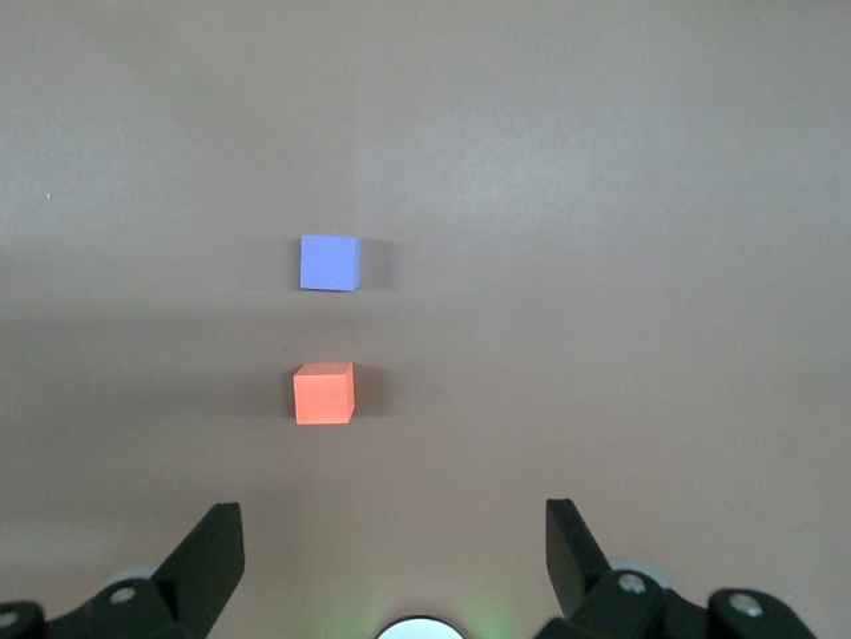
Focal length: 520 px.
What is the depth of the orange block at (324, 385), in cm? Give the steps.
Physical size ≈ 7.7 cm
Endpoints: (324, 362), (324, 425)
Apparent size = 425 - 362 = 63 px
Depth = focal length * physical size / apparent size = 520 * 7.7 / 63 = 63.6 cm
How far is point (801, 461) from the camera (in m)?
0.695
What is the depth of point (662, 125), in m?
0.618
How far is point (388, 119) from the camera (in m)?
0.614
